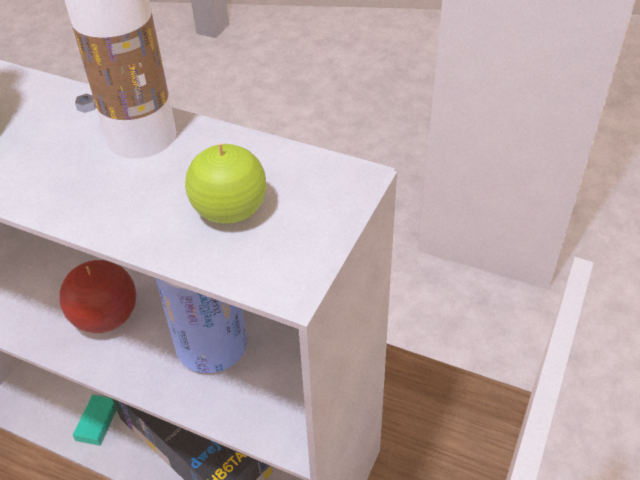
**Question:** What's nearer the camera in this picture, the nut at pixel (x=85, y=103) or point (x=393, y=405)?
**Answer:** nut at pixel (x=85, y=103)

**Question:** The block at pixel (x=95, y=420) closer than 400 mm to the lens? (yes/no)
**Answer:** No.

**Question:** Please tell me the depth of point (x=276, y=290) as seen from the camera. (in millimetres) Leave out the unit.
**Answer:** 533

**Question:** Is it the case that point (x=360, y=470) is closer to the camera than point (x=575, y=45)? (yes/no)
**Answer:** Yes.

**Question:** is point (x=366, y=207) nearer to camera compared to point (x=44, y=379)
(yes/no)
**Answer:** Yes.

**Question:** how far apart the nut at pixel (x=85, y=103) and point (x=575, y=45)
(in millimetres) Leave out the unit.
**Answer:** 1319

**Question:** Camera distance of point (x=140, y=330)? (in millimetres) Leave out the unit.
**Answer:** 797

